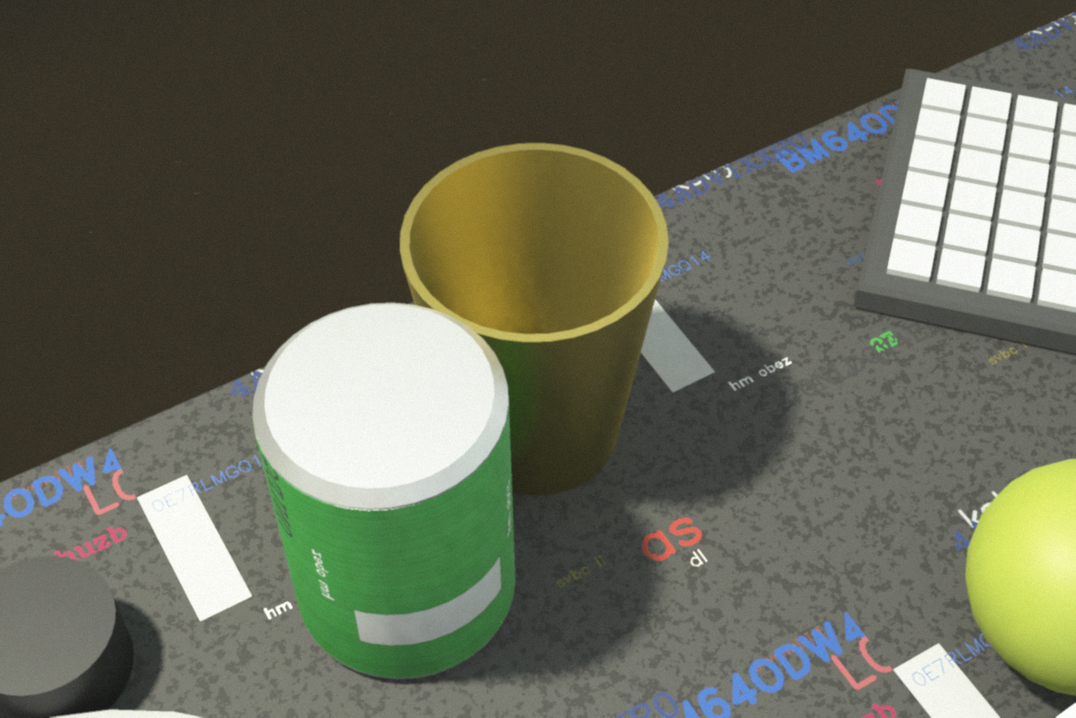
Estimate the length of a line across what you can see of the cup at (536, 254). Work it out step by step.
Real size ≈ 10.2 cm
Opposite edges: (483, 151), (621, 419)
Size in the image = √((621 - 483)² + (419 - 151)²) = 301 px
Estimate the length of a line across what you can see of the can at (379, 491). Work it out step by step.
Real size ≈ 7.1 cm
Opposite edges: (271, 496), (511, 485)
Size in the image = √((511 - 271)² + (496 - 485)²) = 240 px
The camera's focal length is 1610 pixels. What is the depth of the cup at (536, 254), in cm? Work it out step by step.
Depth = focal length · real size / size in the image = 1610 · 10.2 / 301 = 54.6 cm
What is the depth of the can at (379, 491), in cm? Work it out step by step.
Depth = focal length · real size / size in the image = 1610 · 7.1 / 240 = 47.6 cm
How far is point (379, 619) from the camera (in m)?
0.493
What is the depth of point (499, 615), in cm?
52.9
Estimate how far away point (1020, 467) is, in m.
0.578
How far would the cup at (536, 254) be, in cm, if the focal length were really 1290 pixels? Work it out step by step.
Depth = focal length · real size / size in the image = 1290 · 10.2 / 301 = 43.7 cm
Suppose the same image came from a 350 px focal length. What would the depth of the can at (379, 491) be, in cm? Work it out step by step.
Depth = focal length · real size / size in the image = 350 · 7.1 / 240 = 10.4 cm
